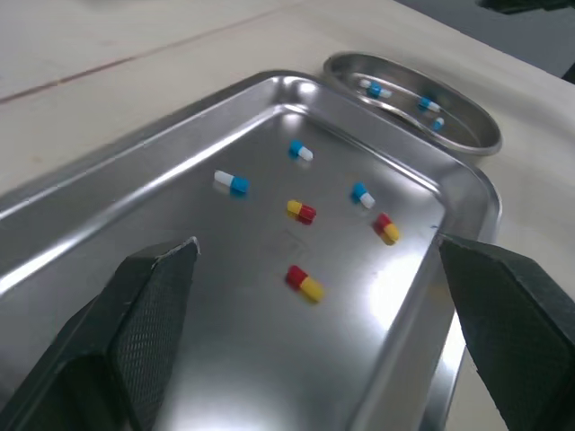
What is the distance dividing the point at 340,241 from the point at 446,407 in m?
0.104

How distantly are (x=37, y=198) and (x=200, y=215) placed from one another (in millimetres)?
79

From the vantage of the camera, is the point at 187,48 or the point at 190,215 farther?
the point at 187,48

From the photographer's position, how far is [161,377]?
0.239 ft

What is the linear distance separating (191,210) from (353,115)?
0.537 ft

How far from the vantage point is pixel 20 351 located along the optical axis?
138 mm

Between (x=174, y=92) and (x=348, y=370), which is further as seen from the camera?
(x=174, y=92)

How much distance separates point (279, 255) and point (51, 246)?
11.2cm

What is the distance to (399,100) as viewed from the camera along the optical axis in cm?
36.3

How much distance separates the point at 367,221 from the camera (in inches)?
9.21

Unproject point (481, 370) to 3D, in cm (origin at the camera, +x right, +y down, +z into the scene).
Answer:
(4.4, 3.5, 8.0)

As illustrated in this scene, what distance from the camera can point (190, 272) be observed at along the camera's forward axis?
0.311ft

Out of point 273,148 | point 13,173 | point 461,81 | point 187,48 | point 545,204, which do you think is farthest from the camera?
point 461,81

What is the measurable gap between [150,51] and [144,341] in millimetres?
310

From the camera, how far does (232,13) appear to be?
1.335 feet

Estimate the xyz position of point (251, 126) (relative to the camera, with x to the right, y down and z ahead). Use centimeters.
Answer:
(-2.9, -7.0, 27.2)

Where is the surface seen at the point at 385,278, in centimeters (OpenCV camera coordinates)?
(5.6, 3.6, 20.5)

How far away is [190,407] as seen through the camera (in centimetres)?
13.9

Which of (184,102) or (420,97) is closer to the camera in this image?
(184,102)

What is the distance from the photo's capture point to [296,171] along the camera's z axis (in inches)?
9.90

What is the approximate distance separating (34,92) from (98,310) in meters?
0.247

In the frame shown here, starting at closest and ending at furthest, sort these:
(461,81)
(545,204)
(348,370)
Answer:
(348,370), (545,204), (461,81)

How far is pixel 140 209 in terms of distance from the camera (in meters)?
0.197
